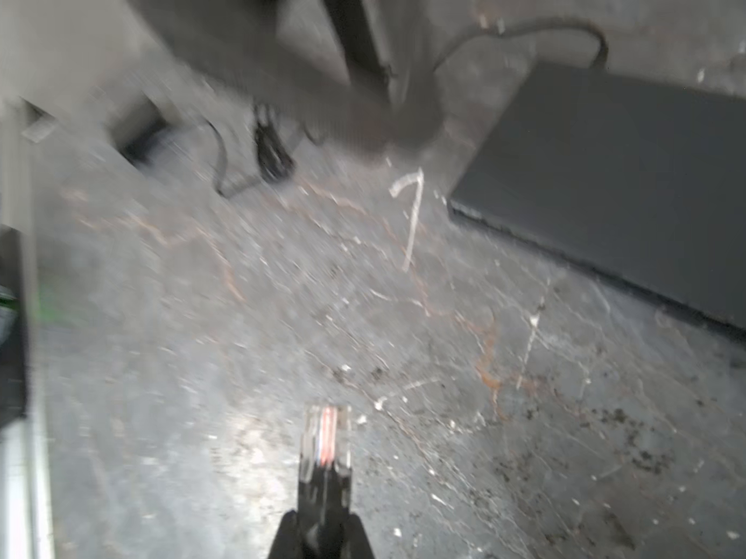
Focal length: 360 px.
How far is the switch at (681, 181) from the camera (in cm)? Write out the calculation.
True span ≈ 10.3 cm
Endpoints: (634, 286), (721, 94)
Apparent span = √((721 - 634)² + (286 - 94)²) = 211 px
Distance = focal length · true span / apparent span = 360 · 10.3 / 211 = 17.6 cm
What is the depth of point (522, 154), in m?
0.20
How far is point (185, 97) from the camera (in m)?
0.36
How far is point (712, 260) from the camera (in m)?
0.16
